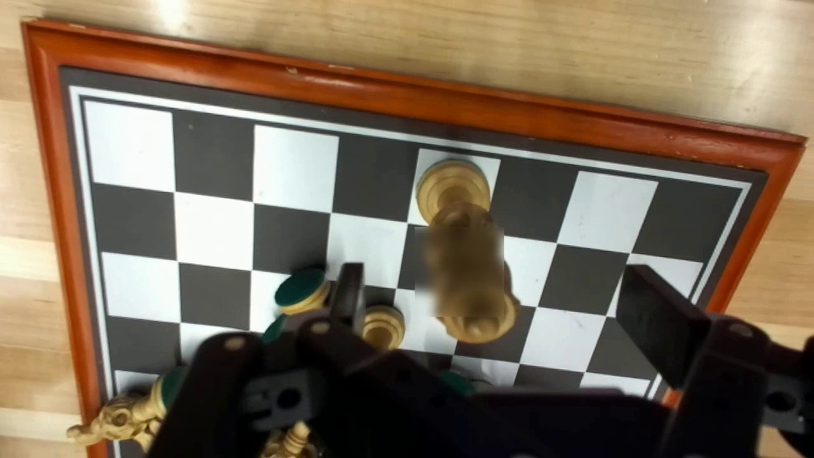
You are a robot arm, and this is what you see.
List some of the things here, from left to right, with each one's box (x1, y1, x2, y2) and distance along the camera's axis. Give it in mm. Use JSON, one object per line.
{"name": "wooden chessboard", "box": [25, 21, 801, 418], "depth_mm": 235}
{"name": "beige chess piece", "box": [66, 378, 167, 451], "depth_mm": 271}
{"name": "beige chess piece", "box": [275, 268, 330, 316], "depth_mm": 234}
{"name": "beige chess piece", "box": [417, 160, 517, 344], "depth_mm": 141}

